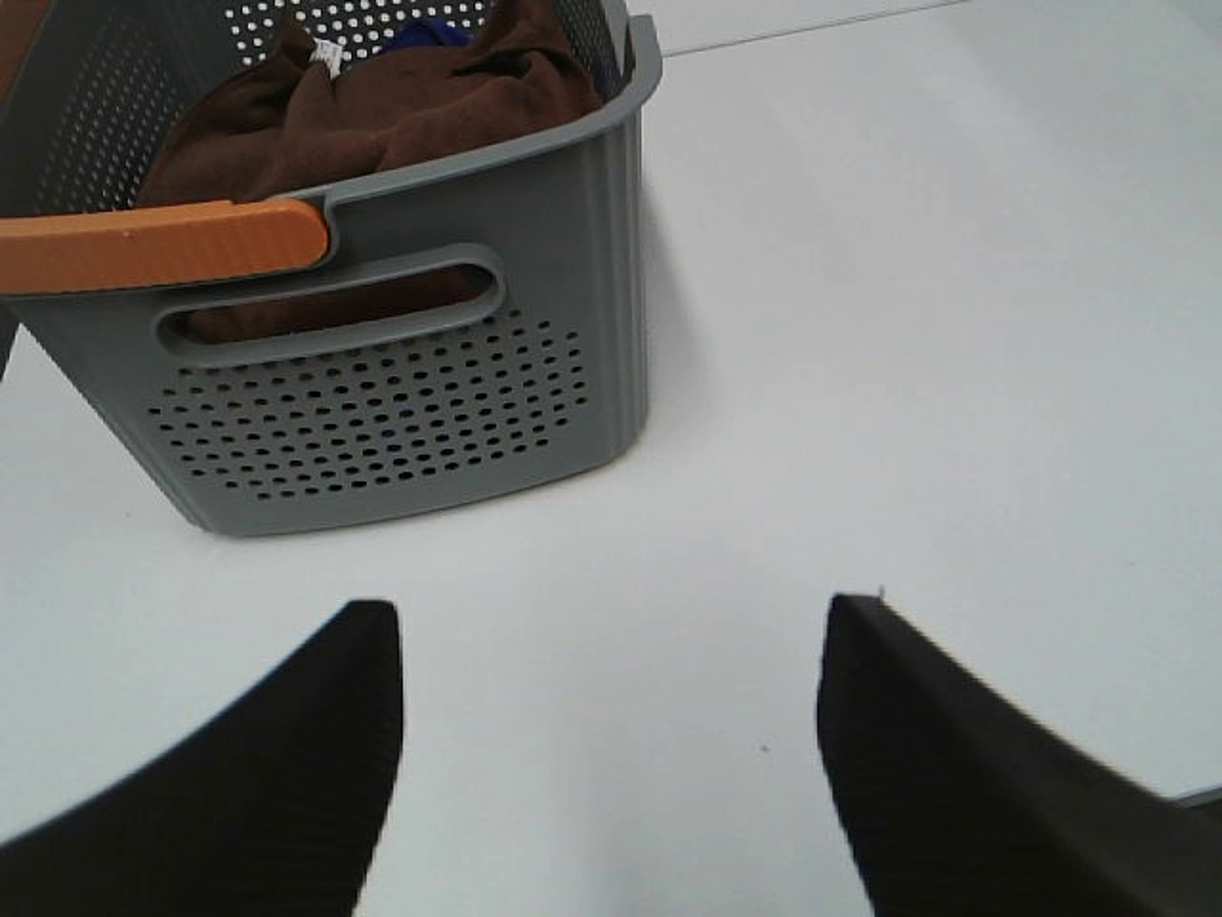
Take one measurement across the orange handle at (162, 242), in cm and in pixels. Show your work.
Physical size ~ 2.5 cm
Edge pixels: (159, 207), (166, 285)
Apparent size = sqrt((166 - 159)**2 + (285 - 207)**2) = 78 px
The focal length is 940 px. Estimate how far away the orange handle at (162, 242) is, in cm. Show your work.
Depth = focal length * physical size / apparent size = 940 * 2.5 / 78 = 30.1 cm
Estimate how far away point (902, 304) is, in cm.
51.9
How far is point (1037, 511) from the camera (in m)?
0.43
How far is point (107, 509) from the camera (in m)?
0.47
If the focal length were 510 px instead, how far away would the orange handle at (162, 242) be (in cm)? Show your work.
Depth = focal length * physical size / apparent size = 510 * 2.5 / 78 = 16.3 cm
